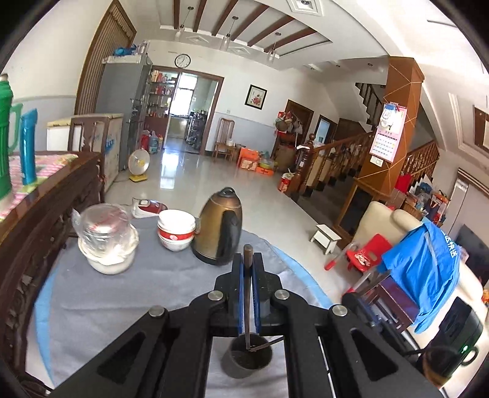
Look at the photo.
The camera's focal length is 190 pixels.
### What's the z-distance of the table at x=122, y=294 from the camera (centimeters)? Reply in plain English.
I'd say 37cm.

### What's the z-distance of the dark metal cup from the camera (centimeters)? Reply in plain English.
I'd say 27cm.

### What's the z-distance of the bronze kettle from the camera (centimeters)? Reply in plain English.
I'd say 53cm.

